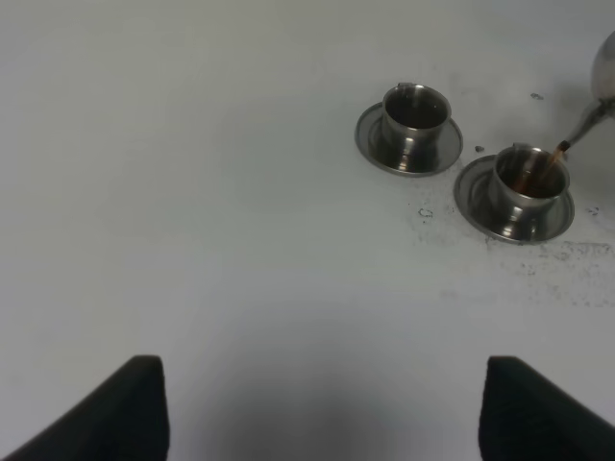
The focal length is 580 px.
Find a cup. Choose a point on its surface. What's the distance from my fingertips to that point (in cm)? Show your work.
Where the fingertips would meet: at (328, 376), depth ≈ 12.4 cm
Cup: at (415, 110), depth ≈ 50.9 cm
Ahead = object depth − fingertip depth = 50.9 − 12.4 = 38.5 cm
Right of the fingertips ≈ 8.6 cm
Down from the fingertips ≈ -13.8 cm
Distance = √(ahead² + right² + down²) = √(38.5² + 8.6² + (-13.8)²) = 41.8 cm
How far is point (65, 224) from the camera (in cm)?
43.9
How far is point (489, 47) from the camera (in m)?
0.623
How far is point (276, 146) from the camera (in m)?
0.508
